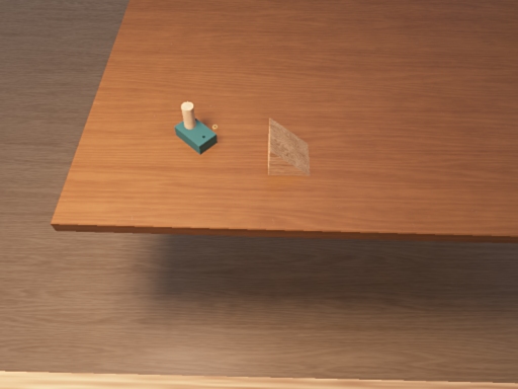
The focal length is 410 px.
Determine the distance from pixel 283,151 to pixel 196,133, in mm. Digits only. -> 183
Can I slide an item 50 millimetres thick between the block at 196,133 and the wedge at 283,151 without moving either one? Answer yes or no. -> yes
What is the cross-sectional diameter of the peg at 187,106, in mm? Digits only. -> 23
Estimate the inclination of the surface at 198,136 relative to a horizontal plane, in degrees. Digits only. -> 1
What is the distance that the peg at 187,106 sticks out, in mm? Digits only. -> 51
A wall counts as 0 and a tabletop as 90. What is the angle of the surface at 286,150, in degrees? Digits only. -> 49
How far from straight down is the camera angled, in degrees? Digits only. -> 35
